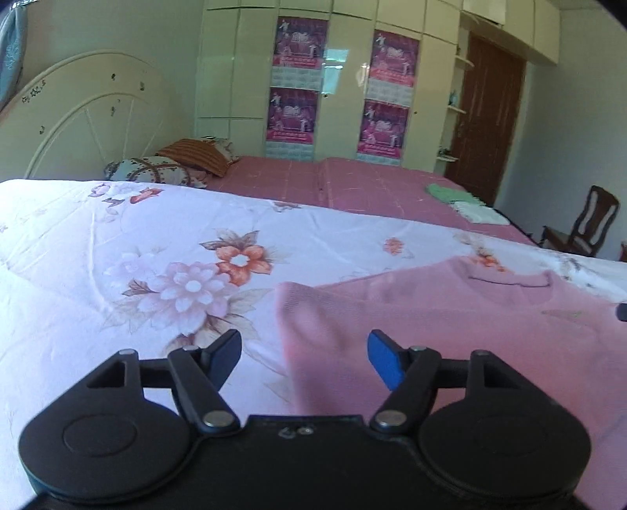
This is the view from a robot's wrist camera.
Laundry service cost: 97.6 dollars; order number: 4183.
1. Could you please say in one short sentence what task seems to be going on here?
Someone or a robot seems to be getting ready to fold a pink top laid out on a floral sheet.
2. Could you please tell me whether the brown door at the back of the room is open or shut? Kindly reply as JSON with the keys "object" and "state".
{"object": "brown door", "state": "shut"}
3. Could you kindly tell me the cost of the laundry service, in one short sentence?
The laundry service costs 97.6 dollars.
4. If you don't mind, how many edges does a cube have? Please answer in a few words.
Twelve edges.
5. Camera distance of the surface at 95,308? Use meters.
0.185
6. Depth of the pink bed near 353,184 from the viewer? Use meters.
1.317
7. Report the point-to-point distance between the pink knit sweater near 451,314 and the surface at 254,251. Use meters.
0.189
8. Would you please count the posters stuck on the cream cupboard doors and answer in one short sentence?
There are four posters on the cupboard doors.
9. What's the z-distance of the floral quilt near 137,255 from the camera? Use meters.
0.246
